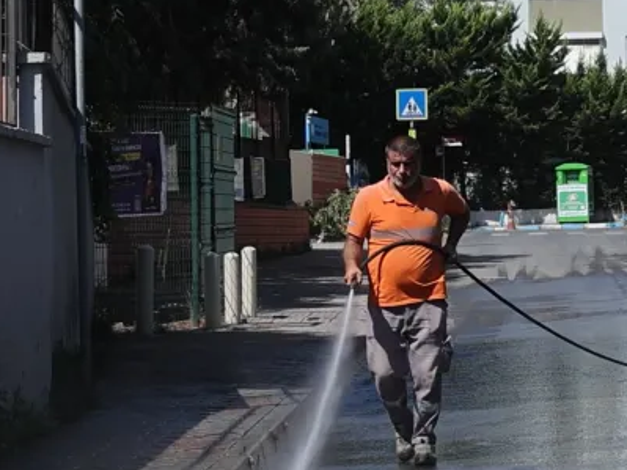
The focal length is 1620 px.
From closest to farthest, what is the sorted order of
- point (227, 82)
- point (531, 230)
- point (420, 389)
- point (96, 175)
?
point (420, 389)
point (96, 175)
point (227, 82)
point (531, 230)

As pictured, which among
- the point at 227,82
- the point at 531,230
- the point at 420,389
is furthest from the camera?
the point at 531,230

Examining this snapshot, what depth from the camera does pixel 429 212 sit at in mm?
9381

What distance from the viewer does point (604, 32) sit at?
6873 centimetres

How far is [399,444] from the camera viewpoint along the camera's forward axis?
9.49 meters

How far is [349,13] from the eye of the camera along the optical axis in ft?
180

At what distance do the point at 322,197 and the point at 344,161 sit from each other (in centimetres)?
454

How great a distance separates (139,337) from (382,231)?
26.9 ft

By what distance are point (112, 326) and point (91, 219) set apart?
1773 mm

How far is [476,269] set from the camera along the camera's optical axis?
3047 centimetres

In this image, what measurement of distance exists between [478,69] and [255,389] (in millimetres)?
49042

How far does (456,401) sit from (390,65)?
4745 cm

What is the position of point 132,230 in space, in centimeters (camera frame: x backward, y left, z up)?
(-1928, 216, 6)

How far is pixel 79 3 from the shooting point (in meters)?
12.1

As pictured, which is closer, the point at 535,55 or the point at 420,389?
the point at 420,389

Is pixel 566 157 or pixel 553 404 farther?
pixel 566 157

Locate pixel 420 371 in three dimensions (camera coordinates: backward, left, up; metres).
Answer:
(-9.32, -0.61, -0.79)

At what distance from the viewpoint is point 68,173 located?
1457 centimetres

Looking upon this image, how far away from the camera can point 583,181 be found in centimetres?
6044

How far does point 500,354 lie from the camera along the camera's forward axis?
15.5 m

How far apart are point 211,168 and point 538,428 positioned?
31.3 ft

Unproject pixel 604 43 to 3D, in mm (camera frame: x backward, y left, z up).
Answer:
(-68850, -12308, 8117)

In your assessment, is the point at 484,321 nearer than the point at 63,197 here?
No
